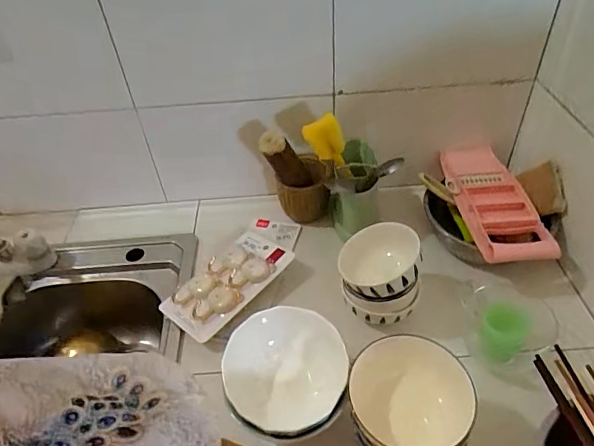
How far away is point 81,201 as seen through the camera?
86.0cm

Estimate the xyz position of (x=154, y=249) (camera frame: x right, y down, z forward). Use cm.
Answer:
(-25.1, 4.8, 79.4)

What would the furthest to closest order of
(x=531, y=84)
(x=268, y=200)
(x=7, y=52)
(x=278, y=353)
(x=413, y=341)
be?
(x=268, y=200) > (x=531, y=84) > (x=7, y=52) > (x=278, y=353) > (x=413, y=341)

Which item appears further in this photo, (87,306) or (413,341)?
(87,306)

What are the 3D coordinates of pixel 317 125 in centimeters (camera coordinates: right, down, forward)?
(2.8, -13.3, 61.6)

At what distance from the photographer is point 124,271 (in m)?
0.767

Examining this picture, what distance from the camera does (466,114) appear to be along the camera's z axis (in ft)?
2.511

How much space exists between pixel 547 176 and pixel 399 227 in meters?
0.263

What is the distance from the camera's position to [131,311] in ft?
2.528

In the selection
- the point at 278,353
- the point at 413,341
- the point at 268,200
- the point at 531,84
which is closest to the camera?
the point at 413,341

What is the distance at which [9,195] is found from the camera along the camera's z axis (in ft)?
2.786

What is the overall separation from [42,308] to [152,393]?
535 millimetres

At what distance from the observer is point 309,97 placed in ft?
2.352

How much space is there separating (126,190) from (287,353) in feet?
1.548

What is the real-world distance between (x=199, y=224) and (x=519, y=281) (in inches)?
22.40

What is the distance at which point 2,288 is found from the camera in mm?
735

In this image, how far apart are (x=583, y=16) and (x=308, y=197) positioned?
47.9cm

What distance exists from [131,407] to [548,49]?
74.2 cm

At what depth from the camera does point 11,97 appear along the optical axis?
2.337 feet

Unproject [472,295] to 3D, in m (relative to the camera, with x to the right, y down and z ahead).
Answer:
(0.232, 0.096, 0.593)

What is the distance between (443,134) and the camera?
2.597 feet

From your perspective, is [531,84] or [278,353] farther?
[531,84]

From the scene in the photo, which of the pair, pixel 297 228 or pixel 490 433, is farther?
pixel 297 228
